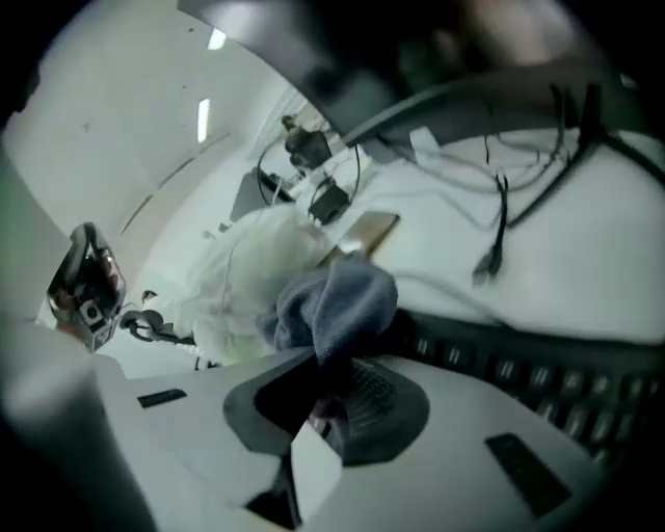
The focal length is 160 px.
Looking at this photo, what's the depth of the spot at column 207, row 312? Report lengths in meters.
0.194 meters
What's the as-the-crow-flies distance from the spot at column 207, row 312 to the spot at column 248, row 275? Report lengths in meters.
0.096 meters
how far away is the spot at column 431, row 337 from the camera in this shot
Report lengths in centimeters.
8.1 centimeters
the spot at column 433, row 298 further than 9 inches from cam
No
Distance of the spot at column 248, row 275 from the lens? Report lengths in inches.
7.6 inches
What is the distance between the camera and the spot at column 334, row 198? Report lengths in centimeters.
31.3 centimeters
